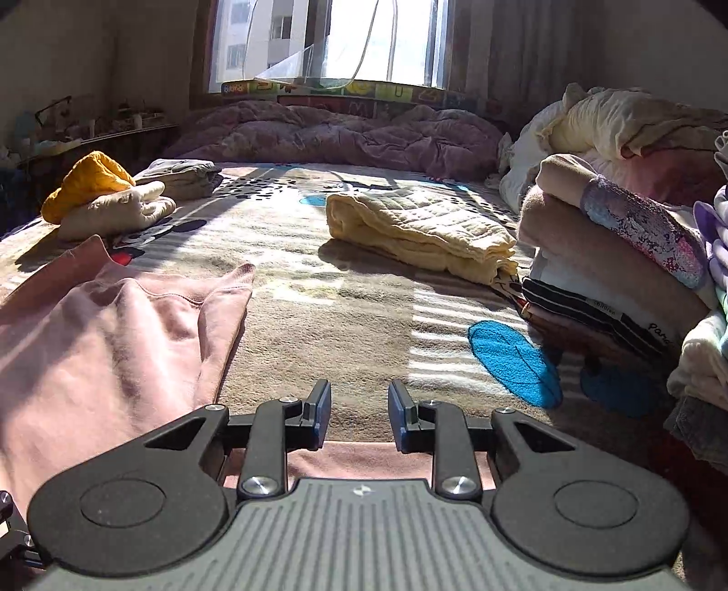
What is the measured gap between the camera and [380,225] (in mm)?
468

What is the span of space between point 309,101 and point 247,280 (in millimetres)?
1580

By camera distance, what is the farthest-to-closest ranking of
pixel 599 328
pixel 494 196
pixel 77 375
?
pixel 494 196, pixel 599 328, pixel 77 375

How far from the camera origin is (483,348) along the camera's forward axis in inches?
11.52

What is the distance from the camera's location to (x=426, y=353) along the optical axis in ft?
0.945

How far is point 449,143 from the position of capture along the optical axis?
1244 millimetres

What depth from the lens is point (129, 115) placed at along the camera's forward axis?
156.1 cm

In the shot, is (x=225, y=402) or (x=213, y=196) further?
(x=213, y=196)

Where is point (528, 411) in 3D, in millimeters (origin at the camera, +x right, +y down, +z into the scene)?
(129, 79, 225)

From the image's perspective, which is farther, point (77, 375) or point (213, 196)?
point (213, 196)

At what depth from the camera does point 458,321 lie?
0.330 meters

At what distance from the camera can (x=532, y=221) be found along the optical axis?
28.3 cm

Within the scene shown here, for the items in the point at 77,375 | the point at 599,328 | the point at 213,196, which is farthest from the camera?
the point at 213,196

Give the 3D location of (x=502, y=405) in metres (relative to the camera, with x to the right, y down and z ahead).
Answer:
(0.108, 0.073, 0.231)

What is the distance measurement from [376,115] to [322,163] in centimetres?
48.0

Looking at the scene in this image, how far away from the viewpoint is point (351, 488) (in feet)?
0.192

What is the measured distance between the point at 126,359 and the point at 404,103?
169.3cm

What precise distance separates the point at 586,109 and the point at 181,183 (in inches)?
36.88

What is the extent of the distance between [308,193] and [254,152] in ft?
2.405

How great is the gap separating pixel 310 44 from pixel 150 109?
1.069 meters

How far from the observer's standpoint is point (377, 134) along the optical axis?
1.373 meters

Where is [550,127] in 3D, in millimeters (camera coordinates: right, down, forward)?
(482, -453, 664)
